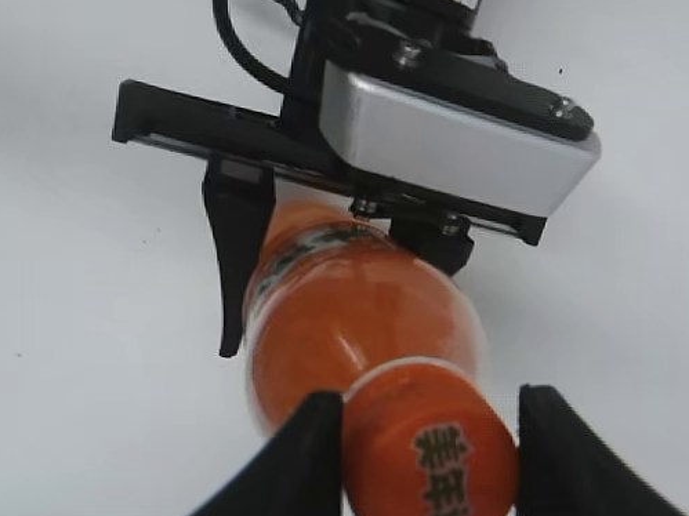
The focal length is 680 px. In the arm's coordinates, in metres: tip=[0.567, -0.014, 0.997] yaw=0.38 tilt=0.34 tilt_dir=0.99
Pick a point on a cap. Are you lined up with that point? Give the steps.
Cap: pixel (431, 484)
Where the gripper would land: (434, 444)
Error right in the image ≈ -0.004 m
Error up in the image ≈ -0.002 m
Image right, in the arm's axes = (cos(yaw), sin(yaw)) = (cos(0.38), sin(0.38)) = (0.929, 0.371)
Image up, in the arm's axes = (-sin(yaw), cos(yaw)) = (-0.371, 0.929)
Move = error right × image right + error up × image up = -0.004 × (0.929, 0.371) + (-0.002) × (-0.371, 0.929) = (-0.003, -0.003) m
New position = tip + move = (0.567, -0.014) + (-0.003, -0.003) = (0.564, -0.017) m
Length of the move = √((-0.003)² + (-0.003)²) = 0.004 m
Lined up (within 0.02 m)? 0.004 < 0.02, so yes
